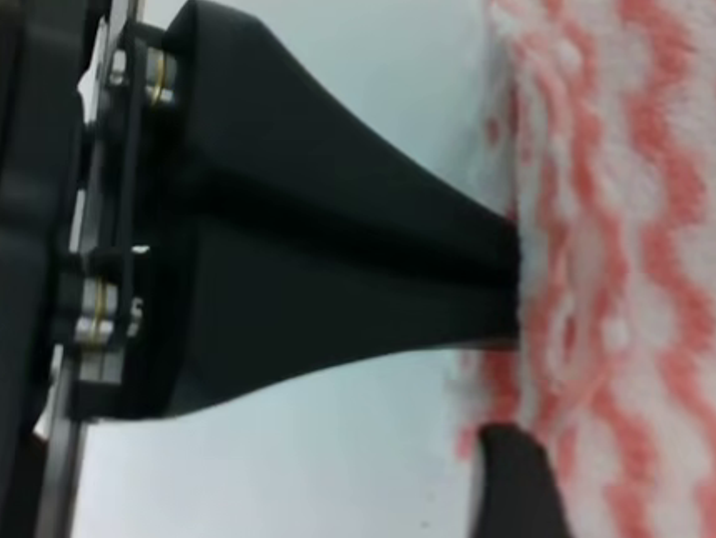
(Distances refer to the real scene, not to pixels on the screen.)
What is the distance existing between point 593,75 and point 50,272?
9.2 centimetres

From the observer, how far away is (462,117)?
187 millimetres

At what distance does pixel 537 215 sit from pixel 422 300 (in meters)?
0.025

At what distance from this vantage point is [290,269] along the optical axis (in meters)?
0.125

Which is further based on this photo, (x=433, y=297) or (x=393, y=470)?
(x=393, y=470)

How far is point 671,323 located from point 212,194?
0.246 feet

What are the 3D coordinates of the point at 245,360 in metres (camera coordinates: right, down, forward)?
(-0.013, 0.011, 0.119)

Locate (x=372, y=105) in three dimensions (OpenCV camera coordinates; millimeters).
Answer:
(3, -31, 193)

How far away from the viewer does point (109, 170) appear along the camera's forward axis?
126mm

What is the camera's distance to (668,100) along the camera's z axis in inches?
6.20

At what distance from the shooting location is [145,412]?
4.73 inches

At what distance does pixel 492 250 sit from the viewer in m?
0.145

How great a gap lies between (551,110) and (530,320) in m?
0.032

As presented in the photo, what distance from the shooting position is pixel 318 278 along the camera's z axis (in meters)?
0.128

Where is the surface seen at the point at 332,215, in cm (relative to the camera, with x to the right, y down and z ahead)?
(-0.3, -0.7, 12.9)

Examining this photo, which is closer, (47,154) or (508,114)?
(47,154)

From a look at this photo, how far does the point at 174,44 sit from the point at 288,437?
0.312ft

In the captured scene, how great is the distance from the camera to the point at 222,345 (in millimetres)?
117

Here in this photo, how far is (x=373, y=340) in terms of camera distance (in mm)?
132

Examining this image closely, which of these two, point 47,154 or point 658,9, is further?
point 658,9

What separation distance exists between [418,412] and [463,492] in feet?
0.054
